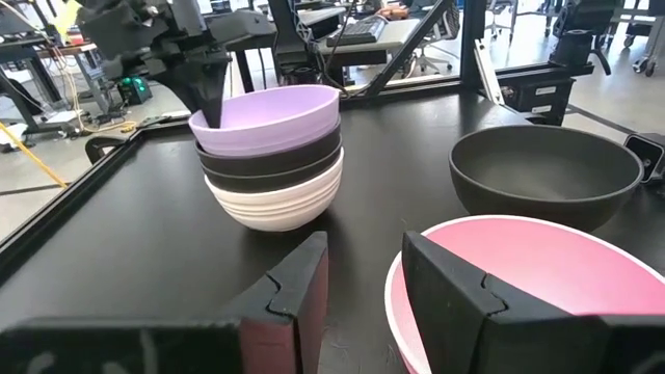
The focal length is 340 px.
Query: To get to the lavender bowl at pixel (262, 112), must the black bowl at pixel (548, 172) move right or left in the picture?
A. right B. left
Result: B
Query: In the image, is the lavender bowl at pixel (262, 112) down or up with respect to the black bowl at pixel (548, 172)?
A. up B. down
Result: A
